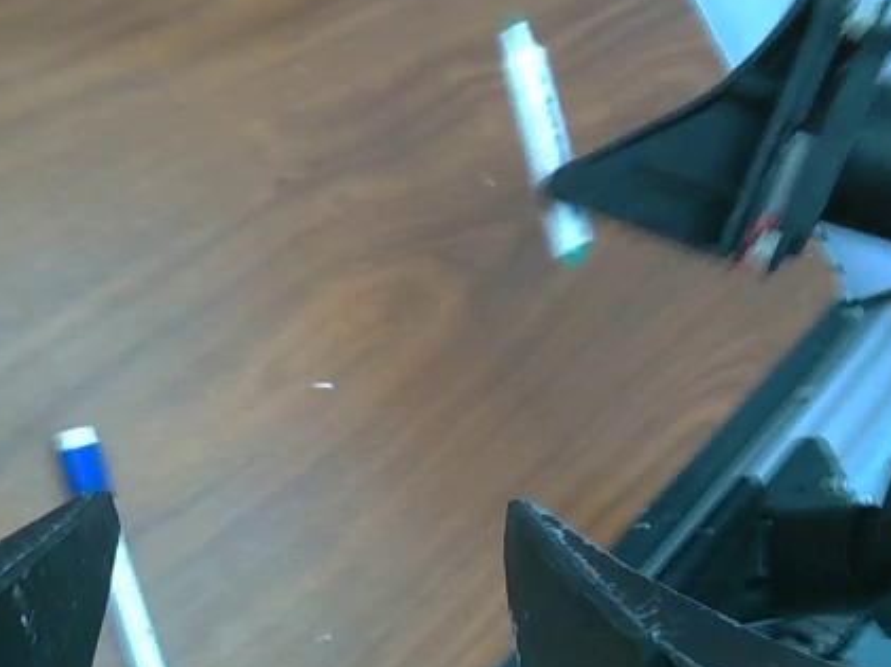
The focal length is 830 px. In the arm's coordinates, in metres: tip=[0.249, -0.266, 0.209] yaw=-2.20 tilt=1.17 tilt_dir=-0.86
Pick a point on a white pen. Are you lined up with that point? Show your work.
White pen: at (77, 445)
Spot straight below the gripper: (81, 563)
Error right in the picture ≈ -0.008 m
Error up in the picture ≈ 0.043 m
Picture right, in the arm's axes = (cos(yaw), sin(yaw)) = (cos(-2.20), sin(-2.20)) = (-0.589, -0.808)
Picture up, in the arm's axes = (-sin(yaw), cos(yaw)) = (0.808, -0.589)
Move = error right * picture right + error up * picture up = -0.008 * (-0.589, -0.808) + 0.043 * (0.808, -0.589) = (0.039, -0.019) m
Target = tip + move = (0.249, -0.266) + (0.039, -0.019) = (0.288, -0.285) m
Length of the move = sqrt(0.039^2 + (-0.019)^2) = 0.043 m
Lined up (within 0.02 m)? 0.043 >= 0.02, so no
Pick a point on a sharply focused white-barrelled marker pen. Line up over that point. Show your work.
Sharply focused white-barrelled marker pen: at (530, 81)
Spot straight below the gripper: (81, 563)
Error right in the picture ≈ 0.150 m
Error up in the picture ≈ 0.201 m
Picture right, in the arm's axes = (cos(yaw), sin(yaw)) = (cos(-2.20), sin(-2.20)) = (-0.589, -0.808)
Picture up, in the arm's axes = (-sin(yaw), cos(yaw)) = (0.808, -0.589)
Move = error right * picture right + error up * picture up = 0.150 * (-0.589, -0.808) + 0.201 * (0.808, -0.589) = (0.074, -0.240) m
Target = tip + move = (0.249, -0.266) + (0.074, -0.240) = (0.323, -0.506) m
Length of the move = sqrt(0.074^2 + (-0.240)^2) = 0.251 m
Lined up to begin with (within 0.02 m)? 0.251 >= 0.02, so no
